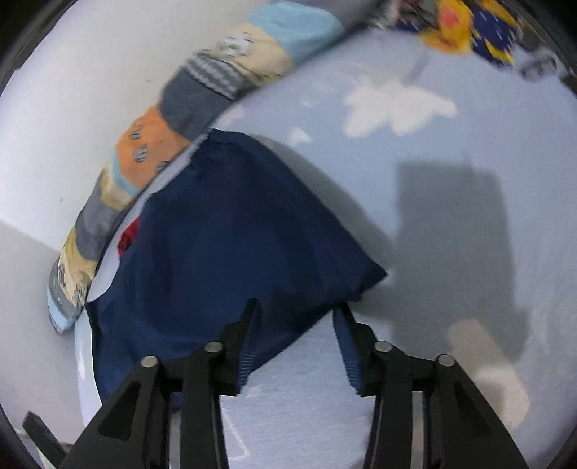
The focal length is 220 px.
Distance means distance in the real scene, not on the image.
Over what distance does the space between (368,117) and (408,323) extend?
0.19 metres

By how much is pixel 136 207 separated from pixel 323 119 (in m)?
0.47

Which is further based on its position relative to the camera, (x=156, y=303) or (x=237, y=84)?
(x=237, y=84)

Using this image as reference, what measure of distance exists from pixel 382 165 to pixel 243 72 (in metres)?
0.34

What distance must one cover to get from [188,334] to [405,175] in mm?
226

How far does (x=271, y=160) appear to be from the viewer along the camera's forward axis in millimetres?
188

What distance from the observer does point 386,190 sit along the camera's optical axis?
0.16 meters

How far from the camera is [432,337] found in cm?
10.7

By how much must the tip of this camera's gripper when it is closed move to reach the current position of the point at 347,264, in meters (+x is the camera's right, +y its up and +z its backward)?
(0.033, 0.026, -0.004)

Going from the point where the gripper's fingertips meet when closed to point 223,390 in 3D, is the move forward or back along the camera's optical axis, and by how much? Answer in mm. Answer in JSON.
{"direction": "back", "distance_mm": 64}

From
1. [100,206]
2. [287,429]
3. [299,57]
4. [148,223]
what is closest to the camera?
[287,429]

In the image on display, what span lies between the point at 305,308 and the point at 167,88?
520 millimetres

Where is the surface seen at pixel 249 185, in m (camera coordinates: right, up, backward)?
(-0.039, 0.056, -0.198)

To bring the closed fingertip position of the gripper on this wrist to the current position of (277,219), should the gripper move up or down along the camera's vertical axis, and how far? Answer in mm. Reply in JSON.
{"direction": "up", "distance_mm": 57}

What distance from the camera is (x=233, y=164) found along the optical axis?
227 millimetres

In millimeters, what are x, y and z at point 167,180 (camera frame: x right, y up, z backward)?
(-256, 136, -397)

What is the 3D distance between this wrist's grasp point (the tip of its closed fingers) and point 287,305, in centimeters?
1.6

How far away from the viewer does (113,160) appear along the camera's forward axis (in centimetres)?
38.7

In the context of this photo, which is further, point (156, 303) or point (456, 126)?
point (156, 303)

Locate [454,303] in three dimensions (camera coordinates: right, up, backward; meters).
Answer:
(0.100, -0.035, -0.107)

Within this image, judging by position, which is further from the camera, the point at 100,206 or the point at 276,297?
the point at 100,206

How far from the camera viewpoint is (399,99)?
0.18 meters

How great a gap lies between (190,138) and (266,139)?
0.23 meters

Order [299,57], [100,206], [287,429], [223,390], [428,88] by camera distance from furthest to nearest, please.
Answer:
[100,206] → [299,57] → [428,88] → [287,429] → [223,390]

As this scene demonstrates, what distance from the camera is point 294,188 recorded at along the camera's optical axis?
16.8cm

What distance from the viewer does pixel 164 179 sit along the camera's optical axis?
0.40 meters

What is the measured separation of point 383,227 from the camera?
0.15 m
